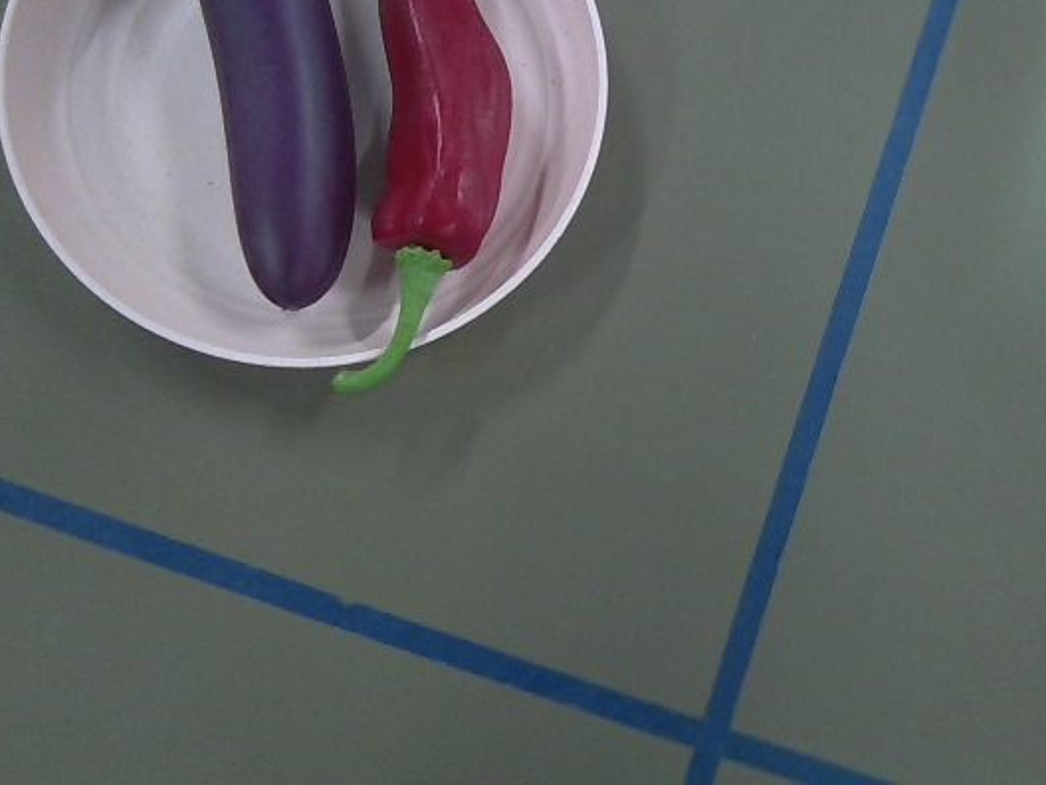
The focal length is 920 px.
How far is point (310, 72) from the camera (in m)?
0.290
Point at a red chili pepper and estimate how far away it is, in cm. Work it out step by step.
Position in the image: (448, 70)
Opposite edges: (388, 138), (506, 150)
Size in pixels = sqrt((506 - 388)**2 + (150 - 138)**2) = 119 px
Actual size ~ 3.9 cm
Distance = focal length * actual size / size in pixels = 920 * 3.9 / 119 = 30.2 cm
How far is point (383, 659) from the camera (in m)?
0.311
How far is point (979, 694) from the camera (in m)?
0.329
